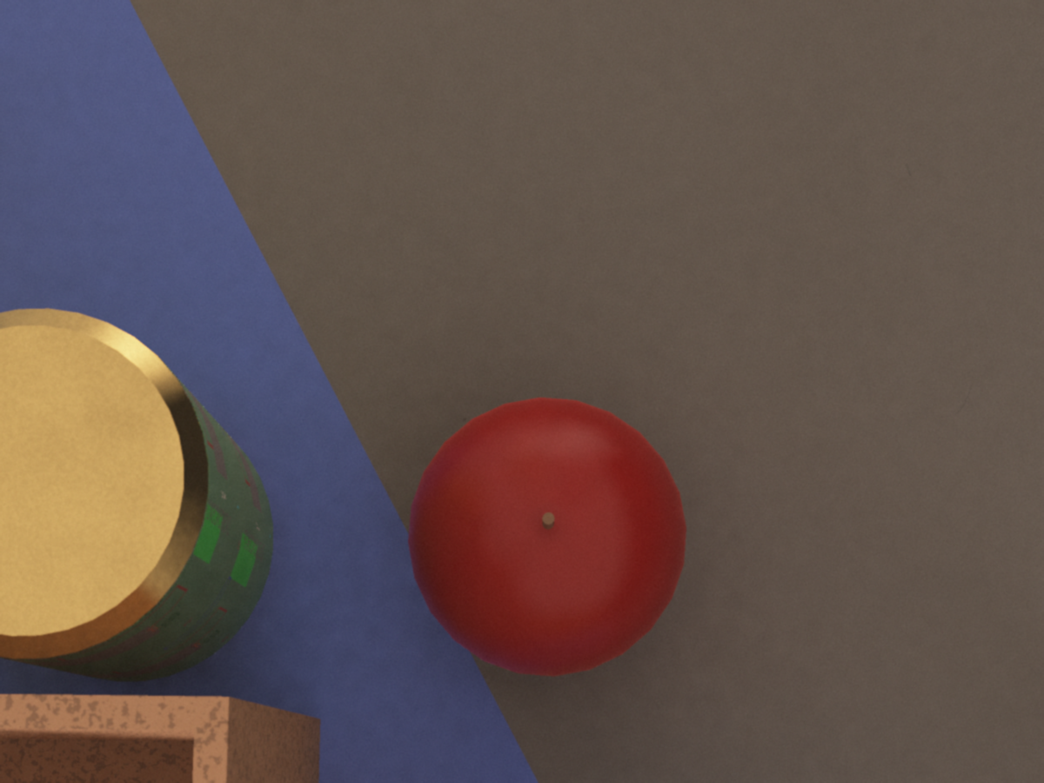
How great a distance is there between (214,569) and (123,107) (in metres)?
0.151

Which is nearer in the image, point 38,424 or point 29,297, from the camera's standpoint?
point 38,424

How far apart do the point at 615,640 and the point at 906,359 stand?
0.108 meters

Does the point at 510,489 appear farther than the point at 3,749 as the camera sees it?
No

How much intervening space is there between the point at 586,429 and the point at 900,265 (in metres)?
0.102

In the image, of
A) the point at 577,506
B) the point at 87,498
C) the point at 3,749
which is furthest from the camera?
the point at 3,749

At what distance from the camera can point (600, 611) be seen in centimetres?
50.6

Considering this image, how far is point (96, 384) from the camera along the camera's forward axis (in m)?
0.441

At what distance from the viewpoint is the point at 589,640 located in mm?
509

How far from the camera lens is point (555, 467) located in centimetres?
50.5

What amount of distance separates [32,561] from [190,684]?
4.88 inches

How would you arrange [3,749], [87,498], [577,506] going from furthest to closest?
[3,749]
[577,506]
[87,498]

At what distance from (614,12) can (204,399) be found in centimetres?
13.7

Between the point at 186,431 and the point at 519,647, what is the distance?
0.104 meters

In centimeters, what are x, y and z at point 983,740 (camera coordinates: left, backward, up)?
(-10.7, -55.1, -8.1)

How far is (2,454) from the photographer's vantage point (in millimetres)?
439

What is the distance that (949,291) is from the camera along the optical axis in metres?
0.568

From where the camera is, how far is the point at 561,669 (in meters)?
0.518

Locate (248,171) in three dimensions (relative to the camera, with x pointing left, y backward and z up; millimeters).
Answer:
(66, -573, 53)

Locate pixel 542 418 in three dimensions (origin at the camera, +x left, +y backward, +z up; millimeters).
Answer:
(-4, -515, -6)

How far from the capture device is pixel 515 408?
52.2 centimetres

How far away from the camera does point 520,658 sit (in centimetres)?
51.3
